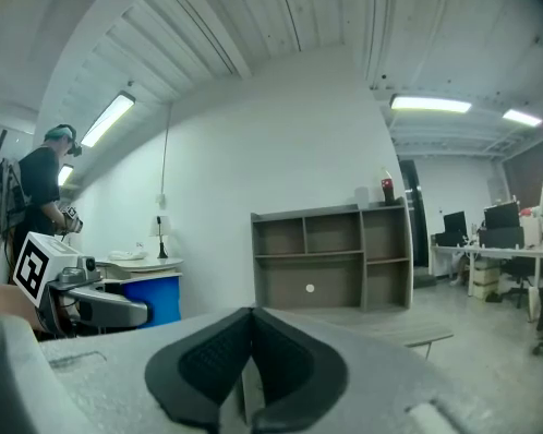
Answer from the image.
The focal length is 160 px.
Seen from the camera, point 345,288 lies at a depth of 922mm.
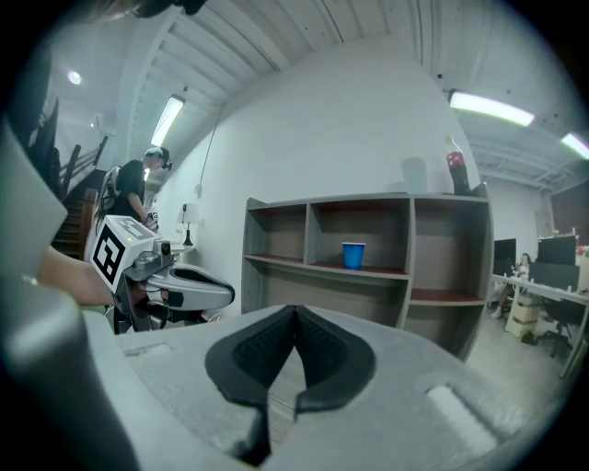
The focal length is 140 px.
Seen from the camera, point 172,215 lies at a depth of 1737mm.
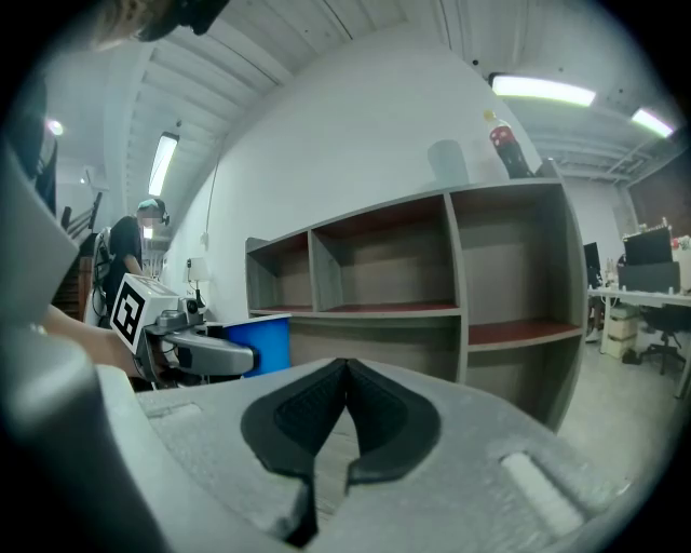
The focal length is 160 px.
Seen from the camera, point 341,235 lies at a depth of 462mm.
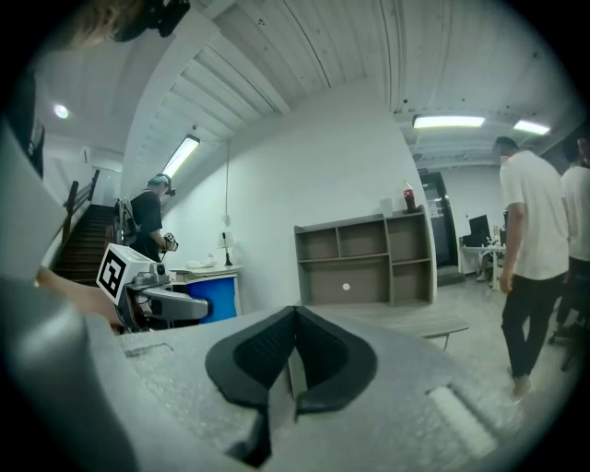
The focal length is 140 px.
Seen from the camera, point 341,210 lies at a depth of 1020mm.
